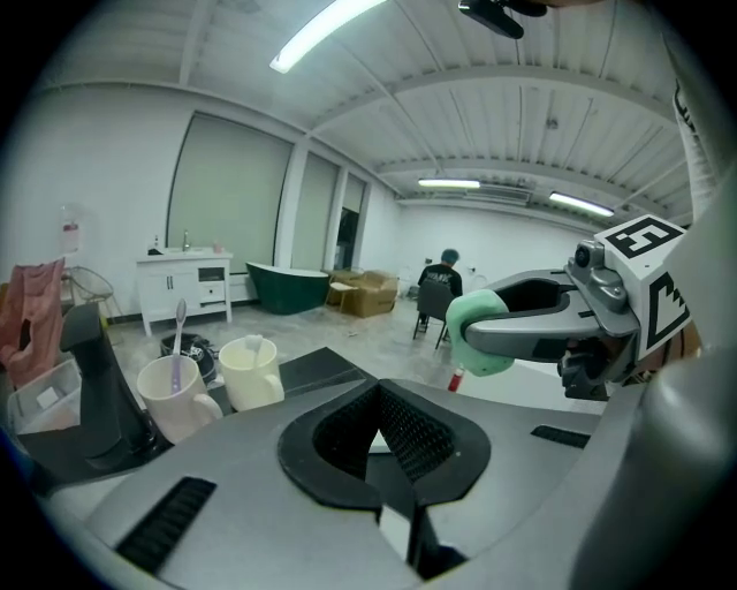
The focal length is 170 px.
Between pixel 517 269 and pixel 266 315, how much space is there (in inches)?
187.67

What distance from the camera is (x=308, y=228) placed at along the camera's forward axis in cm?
284.1

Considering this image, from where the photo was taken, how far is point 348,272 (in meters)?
3.184

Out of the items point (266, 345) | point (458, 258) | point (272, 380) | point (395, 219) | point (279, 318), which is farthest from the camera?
point (395, 219)

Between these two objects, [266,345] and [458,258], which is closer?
[266,345]

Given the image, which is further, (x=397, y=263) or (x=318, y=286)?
(x=397, y=263)

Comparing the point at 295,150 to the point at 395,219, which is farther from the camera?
the point at 395,219

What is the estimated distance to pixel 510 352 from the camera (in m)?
0.104

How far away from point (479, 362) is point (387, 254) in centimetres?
467.4

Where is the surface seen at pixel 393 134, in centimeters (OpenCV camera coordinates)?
(30.3, -242.6, 209.9)

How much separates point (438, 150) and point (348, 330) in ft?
10.258

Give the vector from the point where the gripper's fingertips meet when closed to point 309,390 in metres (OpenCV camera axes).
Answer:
(-0.120, 0.117, 0.162)

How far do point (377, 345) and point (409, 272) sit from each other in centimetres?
304.2

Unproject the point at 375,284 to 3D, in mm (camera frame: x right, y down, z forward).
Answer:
(44, -152, 2852)

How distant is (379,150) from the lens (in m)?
2.616

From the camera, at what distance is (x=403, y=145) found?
93.37 inches

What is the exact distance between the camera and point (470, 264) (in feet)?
12.385

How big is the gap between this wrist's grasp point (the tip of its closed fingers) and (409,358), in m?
1.801

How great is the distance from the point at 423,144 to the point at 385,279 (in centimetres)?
215.5

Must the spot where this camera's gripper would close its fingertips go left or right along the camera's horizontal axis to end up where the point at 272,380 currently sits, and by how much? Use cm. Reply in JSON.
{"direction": "left", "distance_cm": 13.2}

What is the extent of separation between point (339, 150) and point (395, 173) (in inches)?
47.94

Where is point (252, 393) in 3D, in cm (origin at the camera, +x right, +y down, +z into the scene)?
(-15.3, 12.8, 17.8)

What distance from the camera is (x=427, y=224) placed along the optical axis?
168.08 inches

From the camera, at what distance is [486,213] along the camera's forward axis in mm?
3413

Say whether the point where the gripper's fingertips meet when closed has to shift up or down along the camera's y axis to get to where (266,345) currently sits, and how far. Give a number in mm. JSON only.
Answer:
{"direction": "down", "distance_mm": 25}

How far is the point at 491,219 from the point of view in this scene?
3.378 metres

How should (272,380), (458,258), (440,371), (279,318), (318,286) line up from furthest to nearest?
(318,286)
(279,318)
(458,258)
(440,371)
(272,380)
